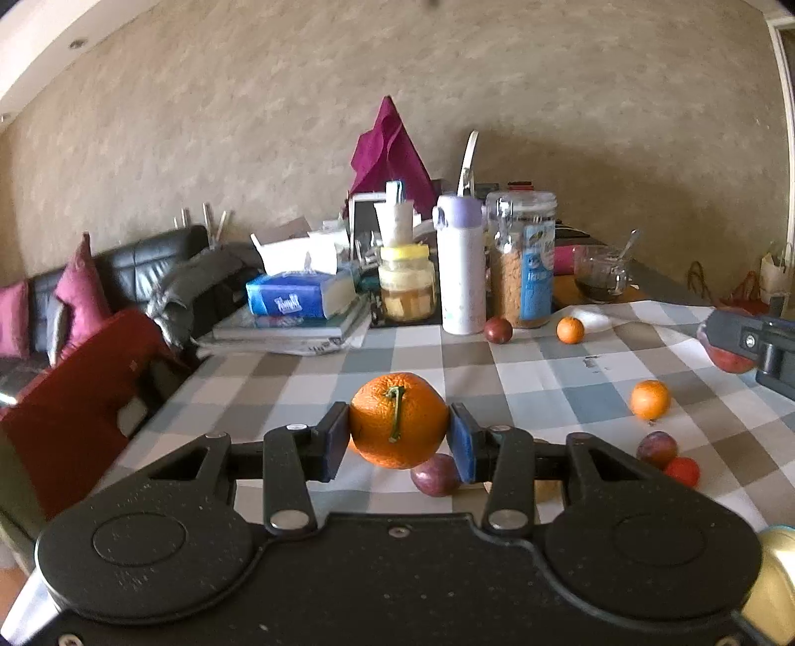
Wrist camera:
[request] To approach the white bottle located at <456, 216> from the side away from the purple-brown fruit located at <658, 447>, do I come in from the right or left, in the camera view?
[reply] Left.
[request] If you extend the line from the purple-brown fruit located at <658, 447> through the white bottle located at <456, 216> beyond the white bottle located at <456, 216>, does it keep heading right or left horizontally?
[reply] Left.
[request] Imagine walking toward the camera from a point far beyond both objects along its line of sight. Which would you reach second, the purple-brown fruit located at <658, 447> or the white bottle located at <456, 216>?
[reply] The purple-brown fruit.
